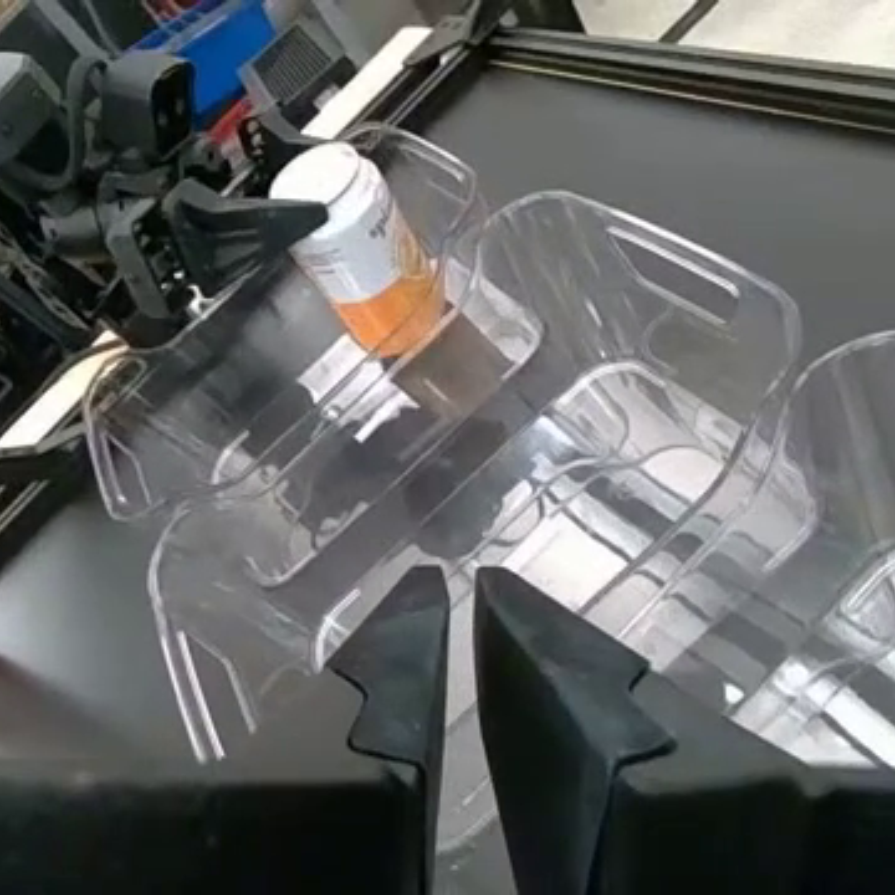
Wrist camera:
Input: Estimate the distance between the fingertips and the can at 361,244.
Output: approx 35.0 cm
